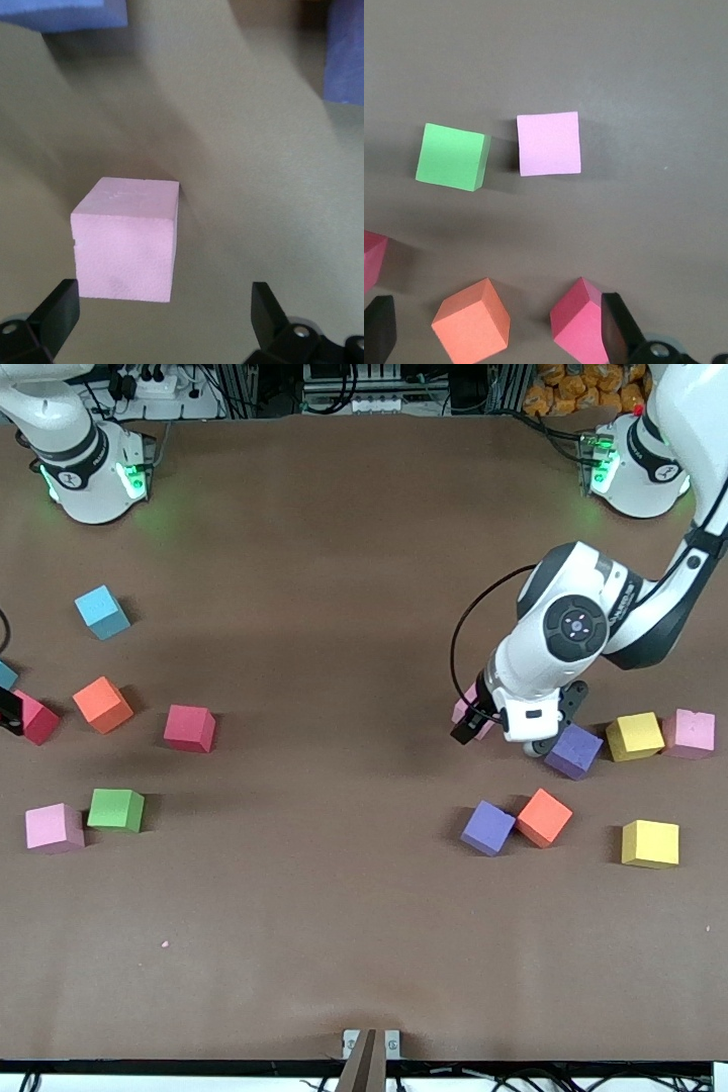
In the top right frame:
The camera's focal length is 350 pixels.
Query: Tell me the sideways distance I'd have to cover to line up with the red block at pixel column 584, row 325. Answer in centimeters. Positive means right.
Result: 7.6
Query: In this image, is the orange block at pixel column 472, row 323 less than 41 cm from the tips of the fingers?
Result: Yes
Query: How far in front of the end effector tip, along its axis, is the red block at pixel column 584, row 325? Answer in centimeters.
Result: 17.8
